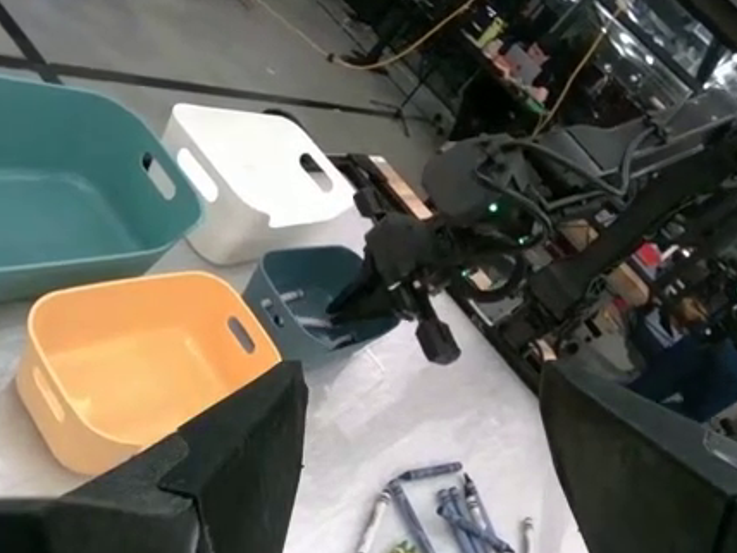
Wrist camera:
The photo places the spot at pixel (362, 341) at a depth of two feet.
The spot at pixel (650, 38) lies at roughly eleven feet from the camera.
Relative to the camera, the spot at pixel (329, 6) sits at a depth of fourteen feet.
